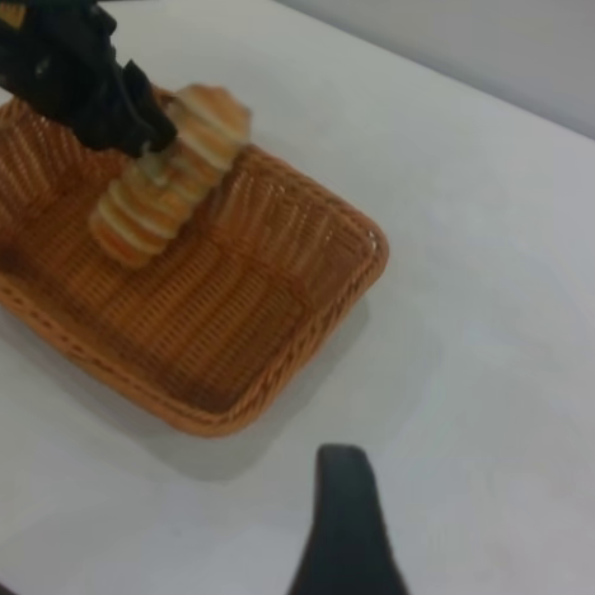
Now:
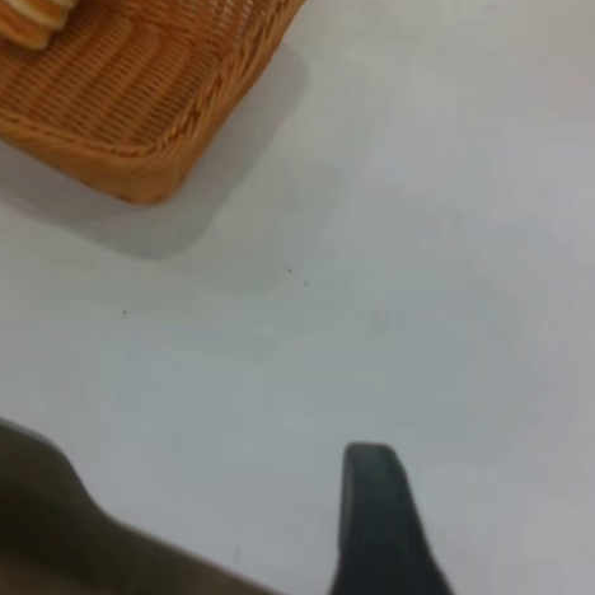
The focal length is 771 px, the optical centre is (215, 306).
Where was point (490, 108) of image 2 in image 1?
[533, 371]
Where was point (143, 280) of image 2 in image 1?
[198, 502]
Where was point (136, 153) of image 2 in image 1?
[210, 421]
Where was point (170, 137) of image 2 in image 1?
[241, 409]
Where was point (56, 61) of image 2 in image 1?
[149, 280]
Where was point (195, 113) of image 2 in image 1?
[265, 386]
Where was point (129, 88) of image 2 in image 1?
[209, 314]
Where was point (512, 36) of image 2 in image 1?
[563, 300]
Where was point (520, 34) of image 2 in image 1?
[571, 299]
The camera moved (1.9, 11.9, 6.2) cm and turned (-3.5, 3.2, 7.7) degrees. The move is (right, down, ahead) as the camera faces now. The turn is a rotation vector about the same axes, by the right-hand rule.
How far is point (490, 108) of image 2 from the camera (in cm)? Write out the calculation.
Match in image 1: (533, 371)
Lens distortion: small
With the camera's turn undone = (533, 371) rotated by (3.5, -3.2, -7.7) degrees = (486, 284)
Shift in y = 284 - 108 = 176 px
Pixels from centre = 284 - 306 = -22 px
Depth = (focal length × move down - pixels from centre × move ahead) / shift = (771 × 11.9 - (-22) × 6.2) / 176 = (9174.9 - (-136.4)) / 176 = 9311.3 / 176 = 52.9 cm
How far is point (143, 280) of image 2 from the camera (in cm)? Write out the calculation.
Match in image 1: (198, 502)
Lens distortion: small
With the camera's turn undone = (198, 502) rotated by (3.5, -3.2, -7.7) degrees = (178, 456)
Shift in y = 456 - 280 = 176 px
Pixels from centre = 456 - 306 = 150 px
Depth = (focal length × move down - pixels from centre × move ahead) / shift = (771 × 11.9 - 150 × 6.2) / 176 = (9174.9 - 930) / 176 = 8244.9 / 176 = 46.8 cm
